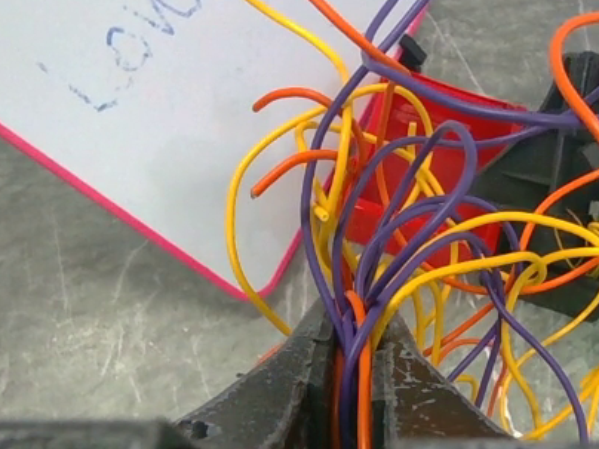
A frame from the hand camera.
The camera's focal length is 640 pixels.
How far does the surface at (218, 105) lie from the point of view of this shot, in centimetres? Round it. About 45cm
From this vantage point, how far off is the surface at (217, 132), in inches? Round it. About 18in
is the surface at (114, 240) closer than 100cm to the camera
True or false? True
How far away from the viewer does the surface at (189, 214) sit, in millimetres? About 427mm
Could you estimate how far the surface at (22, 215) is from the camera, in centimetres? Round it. About 54cm
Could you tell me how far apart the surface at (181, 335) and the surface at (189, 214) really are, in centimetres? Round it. About 12cm
